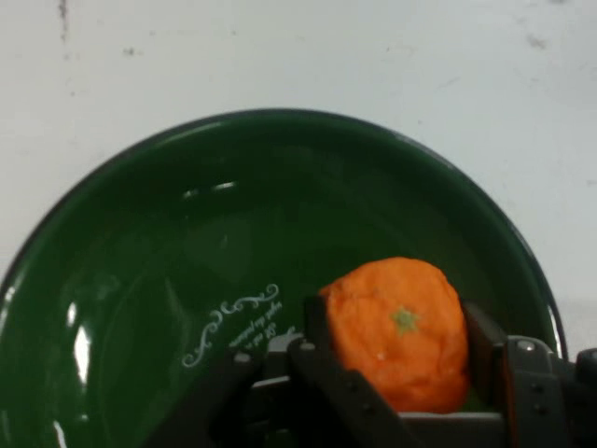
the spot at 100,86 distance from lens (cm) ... 31
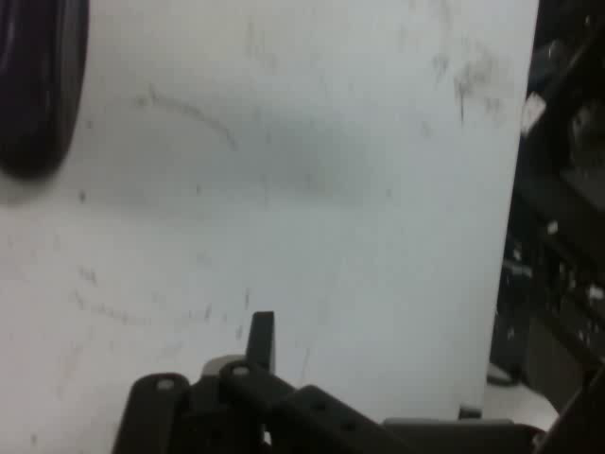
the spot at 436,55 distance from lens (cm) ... 33
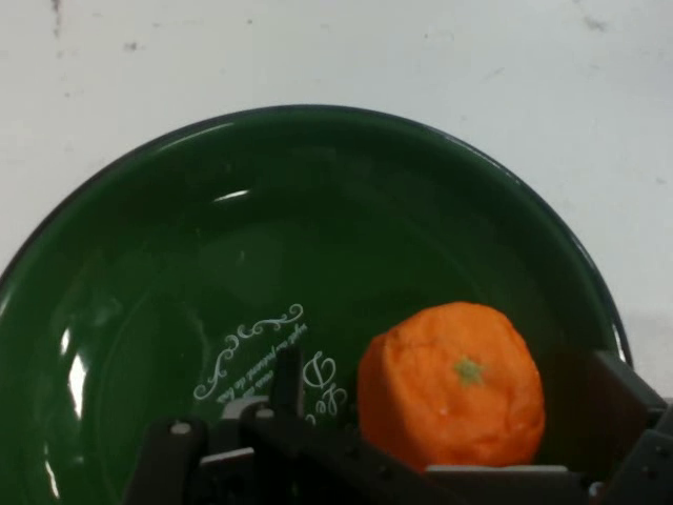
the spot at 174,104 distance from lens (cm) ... 31
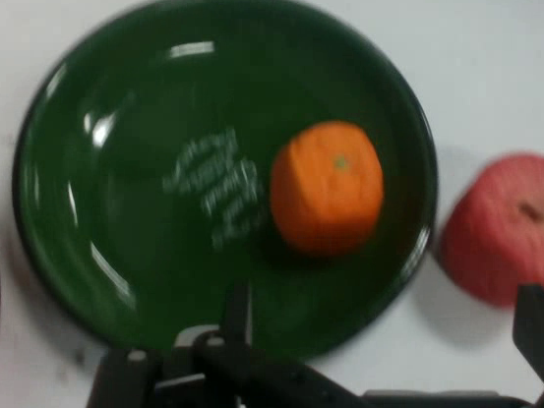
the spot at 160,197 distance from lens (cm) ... 33
